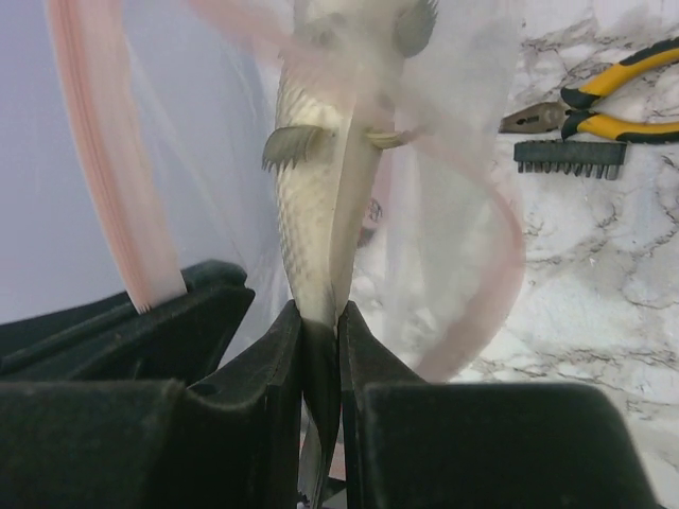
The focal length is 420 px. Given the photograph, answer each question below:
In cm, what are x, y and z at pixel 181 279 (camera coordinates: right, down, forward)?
(-4.8, 0.7, 12.4)

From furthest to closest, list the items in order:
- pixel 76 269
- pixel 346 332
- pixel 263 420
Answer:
pixel 76 269 → pixel 346 332 → pixel 263 420

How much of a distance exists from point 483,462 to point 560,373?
0.360 metres

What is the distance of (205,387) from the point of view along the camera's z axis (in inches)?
2.98

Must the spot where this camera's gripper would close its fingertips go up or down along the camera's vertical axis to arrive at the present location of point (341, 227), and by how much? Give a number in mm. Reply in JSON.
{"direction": "up", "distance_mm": 28}

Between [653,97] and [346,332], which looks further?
[653,97]

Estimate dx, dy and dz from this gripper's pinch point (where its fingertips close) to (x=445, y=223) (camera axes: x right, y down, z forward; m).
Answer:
(0.088, -0.046, 0.184)

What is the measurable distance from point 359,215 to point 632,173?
0.811 ft

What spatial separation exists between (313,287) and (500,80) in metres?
0.264

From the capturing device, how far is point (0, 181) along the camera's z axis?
0.516 meters

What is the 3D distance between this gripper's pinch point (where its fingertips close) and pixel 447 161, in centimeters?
21.2

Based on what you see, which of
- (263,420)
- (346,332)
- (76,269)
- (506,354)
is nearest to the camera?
(263,420)

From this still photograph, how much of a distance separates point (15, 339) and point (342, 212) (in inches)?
4.03

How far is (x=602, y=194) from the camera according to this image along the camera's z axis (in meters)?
0.289

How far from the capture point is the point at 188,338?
125mm

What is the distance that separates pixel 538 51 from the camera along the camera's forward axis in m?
0.305

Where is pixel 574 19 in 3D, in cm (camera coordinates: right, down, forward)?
(15.9, -16.3, 28.2)

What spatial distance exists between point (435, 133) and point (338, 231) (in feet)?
0.759

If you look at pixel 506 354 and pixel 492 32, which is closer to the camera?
pixel 492 32

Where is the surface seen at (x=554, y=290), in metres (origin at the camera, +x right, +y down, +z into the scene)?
(0.169, 0.027, 0.330)

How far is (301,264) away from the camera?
4.56 inches

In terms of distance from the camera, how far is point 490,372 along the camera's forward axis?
1.296ft

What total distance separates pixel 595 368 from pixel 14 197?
0.667m

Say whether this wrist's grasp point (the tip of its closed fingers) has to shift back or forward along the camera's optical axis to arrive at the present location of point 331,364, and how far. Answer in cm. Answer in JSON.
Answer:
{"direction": "back", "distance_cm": 2.9}

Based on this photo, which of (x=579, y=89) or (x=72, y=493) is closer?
(x=72, y=493)

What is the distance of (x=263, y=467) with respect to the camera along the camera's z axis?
0.061m

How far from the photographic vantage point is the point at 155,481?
0.114 ft
